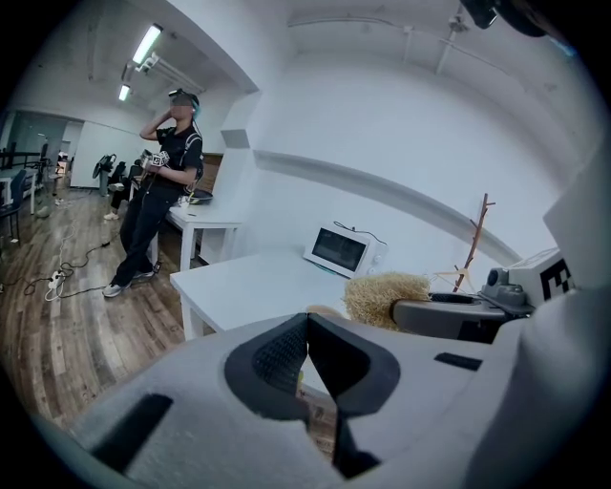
Q1. does the camera sit more than 0.1 meters from the spot at (306, 370)
Return a boolean.
A1. True

Q2. From the camera, how far is the spot at (272, 238)? Measure in meters. Answer in a sentence.
A2. The spot at (272, 238) sits about 1.44 meters away.

Q3. camera to the spot at (298, 296) distance pls
Measure in meters. Tell me briefly.
A3. Somewhere near 0.46 meters.

Q4. Estimate the distance between the camera and the spot at (284, 186). Measure in meters. Tell me briefly.
A4. About 1.37 meters.

Q5. Could you estimate how far the spot at (209, 241) is from the camera? Measure in meters. Tell me briefly.
A5. 1.55 meters from the camera.

Q6. camera to the spot at (254, 332) distance pls
Measure in meters. Tell me briefly.
A6. 0.08 meters.

Q7. What's the distance from my viewpoint to the spot at (217, 160)? Measure in meters. Answer in a sentence.
A7. The depth is 1.61 meters.

Q8. The spot at (298, 296) is how far from the spot at (254, 332)? Measure in meters. Tell me briefly.
A8. Roughly 0.40 meters.

